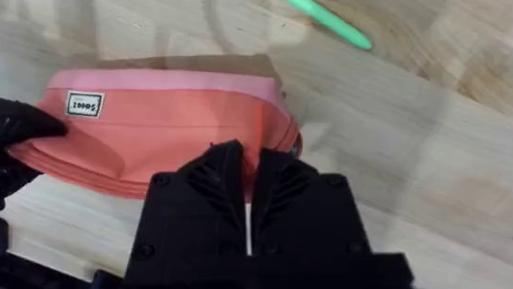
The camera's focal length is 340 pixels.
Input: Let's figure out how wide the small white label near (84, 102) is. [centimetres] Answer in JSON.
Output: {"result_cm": 1.8}
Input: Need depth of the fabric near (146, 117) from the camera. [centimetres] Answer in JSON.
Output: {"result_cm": 25.3}
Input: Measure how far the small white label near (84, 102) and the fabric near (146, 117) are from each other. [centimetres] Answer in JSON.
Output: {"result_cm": 5.8}
